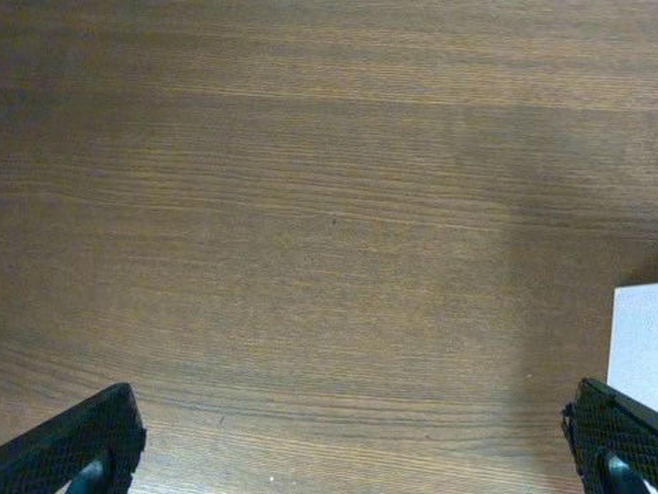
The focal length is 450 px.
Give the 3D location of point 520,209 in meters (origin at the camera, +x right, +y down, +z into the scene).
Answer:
(0.152, -0.030, 0.344)

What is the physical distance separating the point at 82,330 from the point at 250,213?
0.174 m

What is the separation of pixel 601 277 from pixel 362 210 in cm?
19.2

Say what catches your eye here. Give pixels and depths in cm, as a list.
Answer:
- container [654, 349]: 25.9 cm

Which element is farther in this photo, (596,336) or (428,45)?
(428,45)

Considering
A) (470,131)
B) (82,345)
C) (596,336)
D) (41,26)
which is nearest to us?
(596,336)

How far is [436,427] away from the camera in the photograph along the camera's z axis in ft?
1.083

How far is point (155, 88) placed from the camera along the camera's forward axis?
41.5cm

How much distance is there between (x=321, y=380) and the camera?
350 millimetres

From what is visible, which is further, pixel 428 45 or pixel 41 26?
pixel 41 26

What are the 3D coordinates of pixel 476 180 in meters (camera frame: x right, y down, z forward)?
(0.119, -0.054, 0.353)

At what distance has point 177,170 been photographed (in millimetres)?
399

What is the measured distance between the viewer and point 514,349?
32.9 cm

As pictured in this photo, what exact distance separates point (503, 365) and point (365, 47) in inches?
11.37

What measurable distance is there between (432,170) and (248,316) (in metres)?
0.191

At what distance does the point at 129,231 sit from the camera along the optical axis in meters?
0.397

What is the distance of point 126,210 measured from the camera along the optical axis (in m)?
0.401

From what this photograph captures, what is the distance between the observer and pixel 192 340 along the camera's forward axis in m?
0.373
